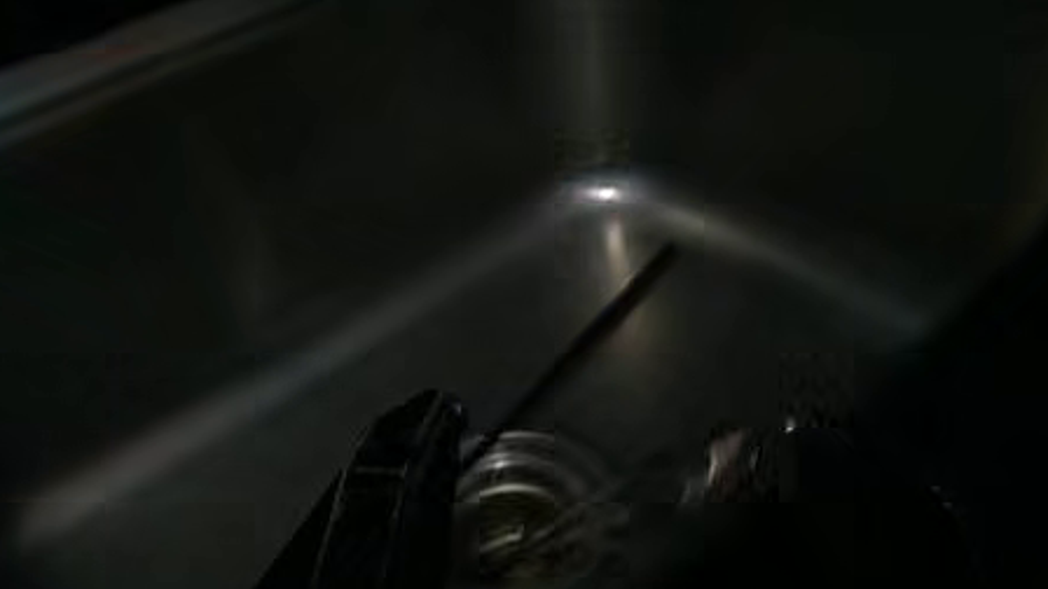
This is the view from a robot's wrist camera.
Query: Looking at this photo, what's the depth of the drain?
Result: 47.4 cm
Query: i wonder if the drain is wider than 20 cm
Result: no
